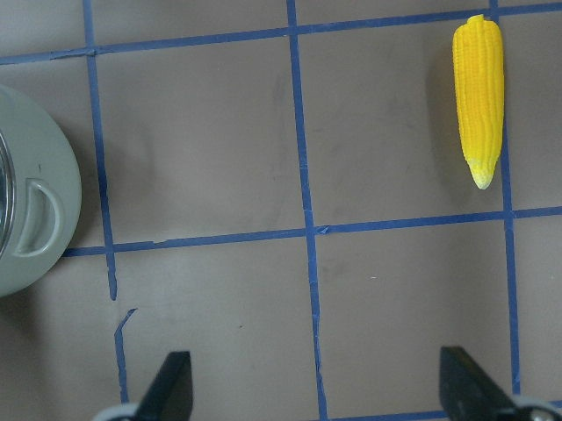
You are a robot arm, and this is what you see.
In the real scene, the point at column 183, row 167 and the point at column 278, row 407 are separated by 0.319 m, point to point.
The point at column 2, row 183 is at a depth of 0.371 m.
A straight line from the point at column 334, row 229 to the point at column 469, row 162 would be 0.170 m long.
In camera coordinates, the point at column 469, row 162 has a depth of 0.460 m.
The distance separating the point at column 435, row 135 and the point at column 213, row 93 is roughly 0.266 m.
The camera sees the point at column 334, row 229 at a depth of 0.491 m.
